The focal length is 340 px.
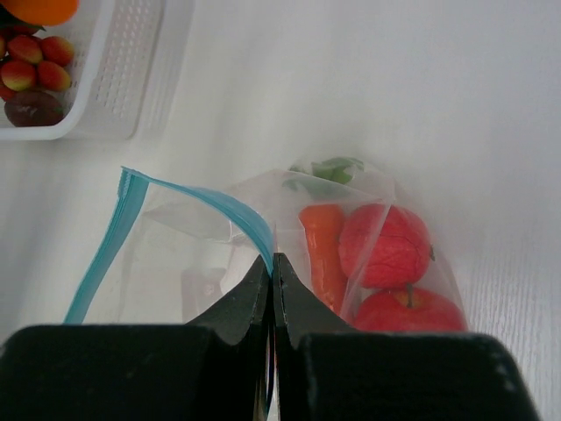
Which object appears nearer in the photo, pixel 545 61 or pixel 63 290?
pixel 545 61

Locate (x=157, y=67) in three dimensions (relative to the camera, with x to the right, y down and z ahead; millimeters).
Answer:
(-156, -186, 433)

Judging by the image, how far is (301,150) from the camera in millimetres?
341

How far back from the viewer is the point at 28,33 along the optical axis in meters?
0.452

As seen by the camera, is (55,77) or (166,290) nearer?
(166,290)

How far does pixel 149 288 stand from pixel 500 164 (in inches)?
14.13

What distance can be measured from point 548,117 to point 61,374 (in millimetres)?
348

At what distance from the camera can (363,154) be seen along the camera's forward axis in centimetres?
31.9

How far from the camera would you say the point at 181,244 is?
0.369 m

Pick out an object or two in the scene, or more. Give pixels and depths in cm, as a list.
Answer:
- carrot [322,250]: 27.9 cm

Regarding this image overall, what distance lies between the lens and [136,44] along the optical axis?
1.315 feet

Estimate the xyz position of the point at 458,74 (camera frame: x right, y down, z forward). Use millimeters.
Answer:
(158, -124, 302)

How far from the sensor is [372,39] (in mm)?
337

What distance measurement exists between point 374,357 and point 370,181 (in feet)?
0.952

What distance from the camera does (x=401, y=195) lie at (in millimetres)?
300

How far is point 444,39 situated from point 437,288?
0.224m

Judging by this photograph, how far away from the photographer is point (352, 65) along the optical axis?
13.35 inches

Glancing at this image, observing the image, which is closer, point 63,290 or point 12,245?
point 63,290
